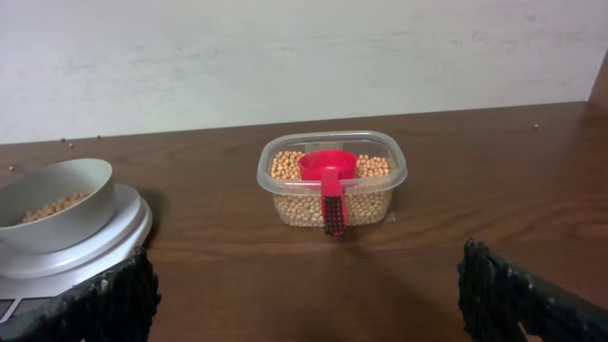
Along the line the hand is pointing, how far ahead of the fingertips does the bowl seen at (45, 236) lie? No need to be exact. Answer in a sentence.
The bowl seen at (45, 236) lies ahead of the gripper tips, along the gripper axis, by 149 mm.
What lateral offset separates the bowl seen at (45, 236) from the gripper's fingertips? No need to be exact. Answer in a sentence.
The horizontal offset in the image from the tool tip to the bowl seen at (45, 236) is 229 mm to the left.
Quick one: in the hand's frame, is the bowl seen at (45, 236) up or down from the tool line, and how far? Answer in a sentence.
For the arm to point straight at the bowl seen at (45, 236), its up/down shift in the gripper frame is 96 mm down.
